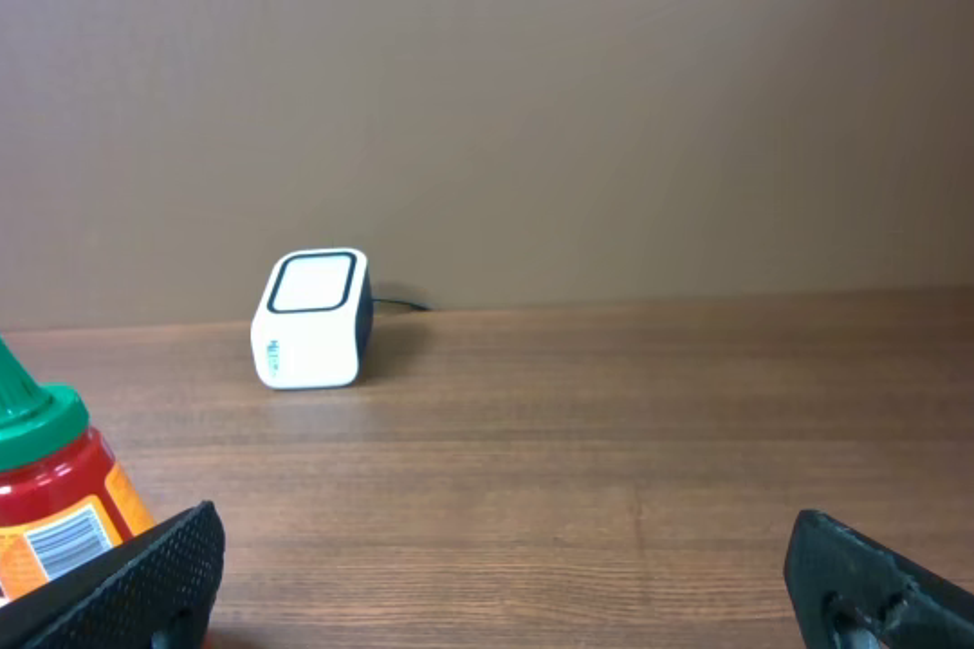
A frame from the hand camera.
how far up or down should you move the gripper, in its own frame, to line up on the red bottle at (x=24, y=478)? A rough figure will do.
It's 6 centimetres down.
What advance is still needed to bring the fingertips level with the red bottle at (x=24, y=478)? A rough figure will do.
9 centimetres.
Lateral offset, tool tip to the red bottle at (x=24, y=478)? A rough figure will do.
It's 17 centimetres left.
